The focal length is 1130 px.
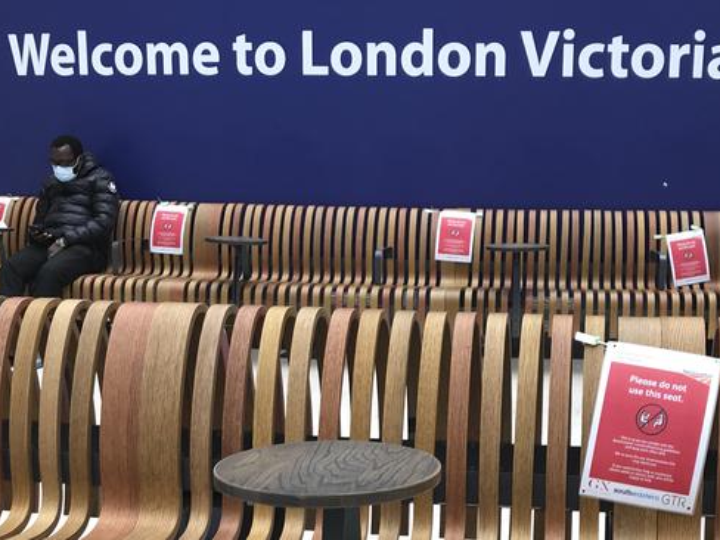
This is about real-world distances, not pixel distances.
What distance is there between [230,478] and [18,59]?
7.71 metres

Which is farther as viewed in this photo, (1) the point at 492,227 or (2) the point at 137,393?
(1) the point at 492,227

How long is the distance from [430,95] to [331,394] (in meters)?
5.71

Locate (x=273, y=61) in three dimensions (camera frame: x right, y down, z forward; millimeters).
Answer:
(-634, -1534, 8321)

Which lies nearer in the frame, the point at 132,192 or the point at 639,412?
the point at 639,412

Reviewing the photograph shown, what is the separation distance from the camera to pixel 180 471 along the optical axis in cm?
268

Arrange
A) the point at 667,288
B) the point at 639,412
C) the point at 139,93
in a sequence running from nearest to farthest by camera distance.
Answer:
the point at 639,412, the point at 667,288, the point at 139,93

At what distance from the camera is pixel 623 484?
94.4 inches

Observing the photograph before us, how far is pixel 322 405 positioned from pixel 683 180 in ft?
19.0

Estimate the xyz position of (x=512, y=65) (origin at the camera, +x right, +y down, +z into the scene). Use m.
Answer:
(1.08, -1.44, 7.95)

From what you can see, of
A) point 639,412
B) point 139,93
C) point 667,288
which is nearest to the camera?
point 639,412

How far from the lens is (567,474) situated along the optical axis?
2.58 meters

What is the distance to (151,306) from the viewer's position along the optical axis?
2.80 m

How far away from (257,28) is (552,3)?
7.06ft

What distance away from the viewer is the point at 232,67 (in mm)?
8401

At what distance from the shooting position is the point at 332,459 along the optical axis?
2.01 metres

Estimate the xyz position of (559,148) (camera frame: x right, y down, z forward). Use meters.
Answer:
(1.42, -0.87, 8.00)

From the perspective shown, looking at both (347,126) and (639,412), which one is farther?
(347,126)

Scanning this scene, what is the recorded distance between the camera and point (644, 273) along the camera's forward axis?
7.41 meters

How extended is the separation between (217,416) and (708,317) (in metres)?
4.61

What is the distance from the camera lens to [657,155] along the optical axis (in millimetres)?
7876

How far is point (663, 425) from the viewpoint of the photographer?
2.36m

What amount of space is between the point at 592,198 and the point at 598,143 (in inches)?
15.3
